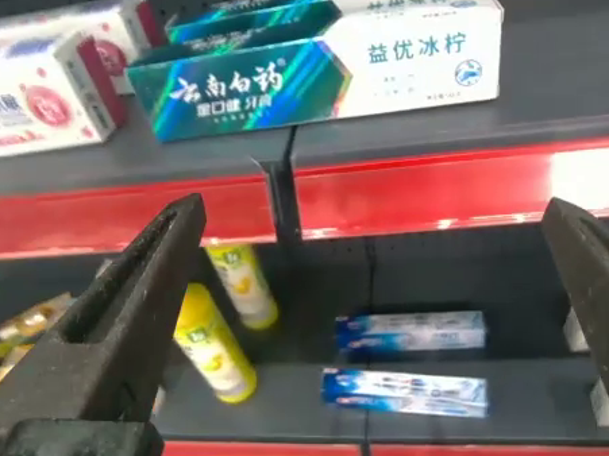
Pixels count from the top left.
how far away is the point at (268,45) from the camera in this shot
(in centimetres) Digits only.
25.1
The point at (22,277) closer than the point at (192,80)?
no
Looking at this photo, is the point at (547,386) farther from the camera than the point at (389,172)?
yes
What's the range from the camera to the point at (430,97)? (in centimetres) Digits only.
24.9
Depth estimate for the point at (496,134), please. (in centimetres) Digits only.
22.1
